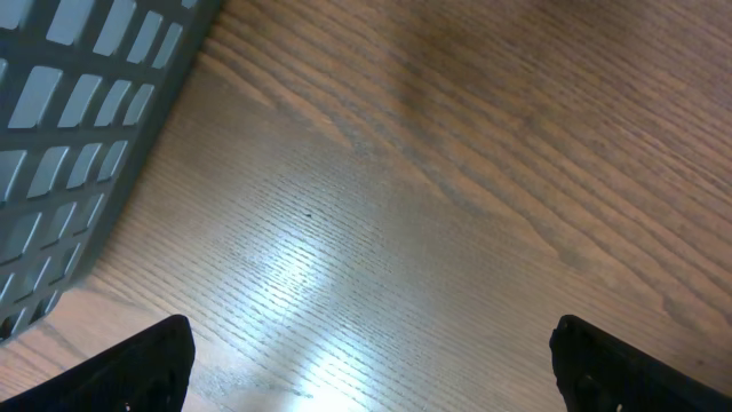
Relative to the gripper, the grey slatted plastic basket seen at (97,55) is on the left.
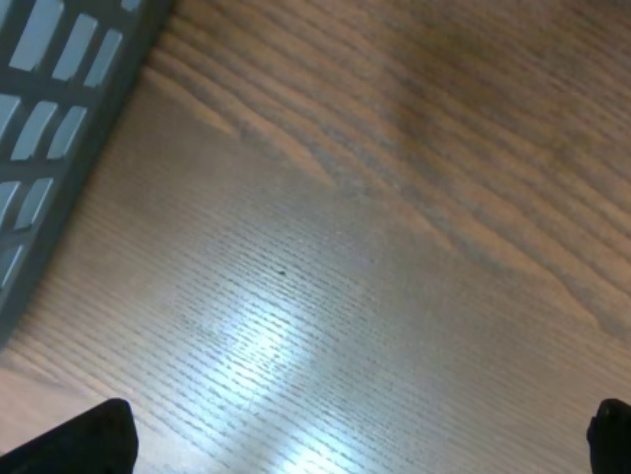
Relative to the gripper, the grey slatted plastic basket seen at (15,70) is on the left.
